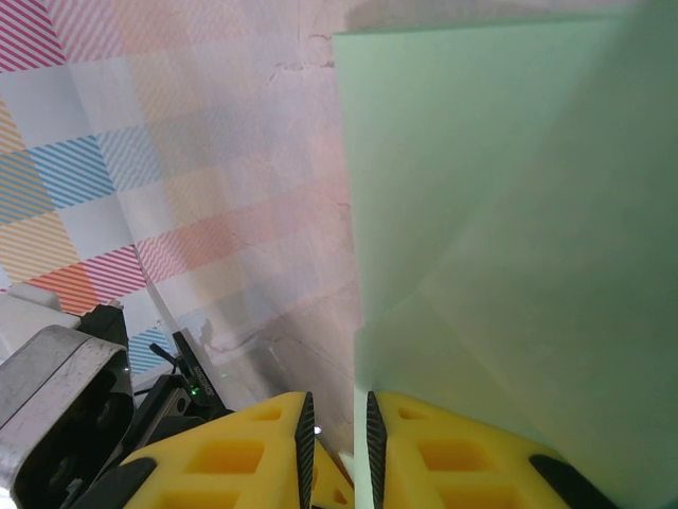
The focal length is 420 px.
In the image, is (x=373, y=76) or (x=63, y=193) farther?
(x=63, y=193)

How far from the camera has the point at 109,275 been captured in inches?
25.38

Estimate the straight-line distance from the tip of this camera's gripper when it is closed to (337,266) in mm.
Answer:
34

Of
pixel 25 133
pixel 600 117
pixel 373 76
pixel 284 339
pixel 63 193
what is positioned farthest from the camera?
pixel 63 193

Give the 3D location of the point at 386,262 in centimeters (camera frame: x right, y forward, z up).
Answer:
(1.0, 7.8, -0.1)

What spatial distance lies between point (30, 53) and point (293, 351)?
1.757 ft

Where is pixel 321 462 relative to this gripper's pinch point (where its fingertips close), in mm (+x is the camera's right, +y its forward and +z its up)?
(-6, 63, -43)

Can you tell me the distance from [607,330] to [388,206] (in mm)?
37

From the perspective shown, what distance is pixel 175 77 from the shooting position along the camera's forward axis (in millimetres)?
152

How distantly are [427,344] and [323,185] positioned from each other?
4.0 centimetres

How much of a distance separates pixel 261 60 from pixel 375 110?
0.141 feet

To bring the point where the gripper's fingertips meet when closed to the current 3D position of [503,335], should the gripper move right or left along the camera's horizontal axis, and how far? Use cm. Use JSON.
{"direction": "right", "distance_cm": 2.4}

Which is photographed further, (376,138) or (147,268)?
(147,268)

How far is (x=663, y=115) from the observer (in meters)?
0.037

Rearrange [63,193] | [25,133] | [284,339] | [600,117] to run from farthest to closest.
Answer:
[63,193] > [25,133] > [284,339] > [600,117]

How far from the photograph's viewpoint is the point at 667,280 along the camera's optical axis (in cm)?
4.2

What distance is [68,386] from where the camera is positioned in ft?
0.346

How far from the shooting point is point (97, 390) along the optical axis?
4.54 inches

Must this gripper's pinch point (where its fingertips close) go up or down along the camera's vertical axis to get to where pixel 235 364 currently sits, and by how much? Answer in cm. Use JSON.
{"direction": "down", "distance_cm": 3.4}

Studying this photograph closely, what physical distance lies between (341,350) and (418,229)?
0.197 feet

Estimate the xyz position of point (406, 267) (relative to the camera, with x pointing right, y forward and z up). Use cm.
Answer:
(1.3, 7.4, -0.2)

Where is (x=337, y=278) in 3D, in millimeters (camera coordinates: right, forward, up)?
(1, 104, -6)

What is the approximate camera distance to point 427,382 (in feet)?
0.266

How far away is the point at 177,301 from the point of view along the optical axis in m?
0.407

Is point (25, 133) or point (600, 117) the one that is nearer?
point (600, 117)

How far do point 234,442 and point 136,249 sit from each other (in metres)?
0.642

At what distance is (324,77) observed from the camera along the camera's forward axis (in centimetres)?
7.7
